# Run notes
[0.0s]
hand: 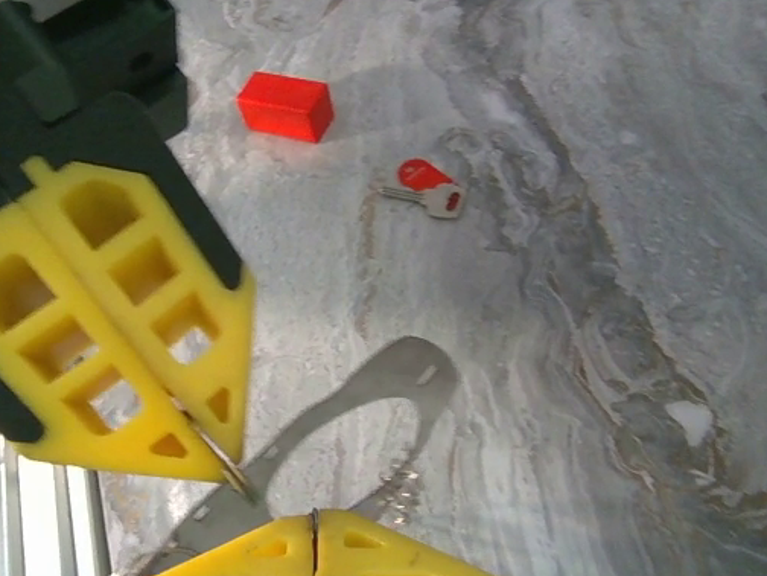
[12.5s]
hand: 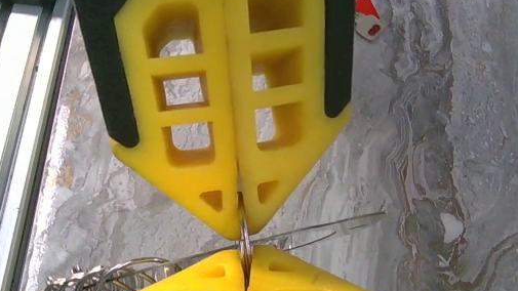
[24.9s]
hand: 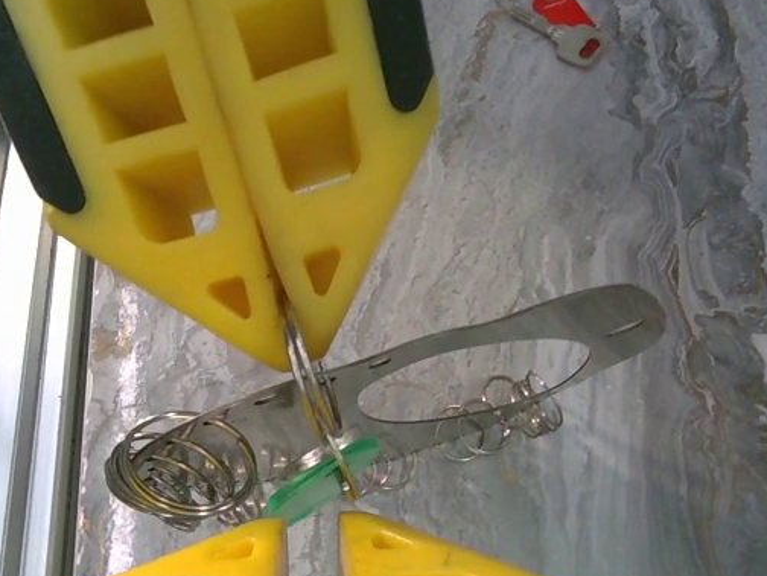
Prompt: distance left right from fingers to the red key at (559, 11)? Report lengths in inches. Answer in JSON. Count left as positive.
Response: {"left_in": -5.3}

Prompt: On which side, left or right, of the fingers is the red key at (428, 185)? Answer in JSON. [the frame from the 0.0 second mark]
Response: {"estimate": "right"}

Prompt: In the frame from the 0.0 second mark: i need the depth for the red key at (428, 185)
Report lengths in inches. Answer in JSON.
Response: {"estimate_in": 14.6}

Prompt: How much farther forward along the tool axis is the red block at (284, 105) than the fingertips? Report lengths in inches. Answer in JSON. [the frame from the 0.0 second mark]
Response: {"estimate_in": 13.8}

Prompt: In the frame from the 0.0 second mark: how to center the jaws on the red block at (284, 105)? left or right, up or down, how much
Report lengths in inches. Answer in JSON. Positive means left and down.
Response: {"left_in": 0.6, "down_in": -1.2}

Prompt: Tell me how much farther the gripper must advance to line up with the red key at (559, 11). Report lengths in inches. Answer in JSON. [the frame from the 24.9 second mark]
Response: {"estimate_in": 11.2}

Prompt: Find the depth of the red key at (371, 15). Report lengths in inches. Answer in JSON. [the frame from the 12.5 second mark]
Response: {"estimate_in": 13.9}

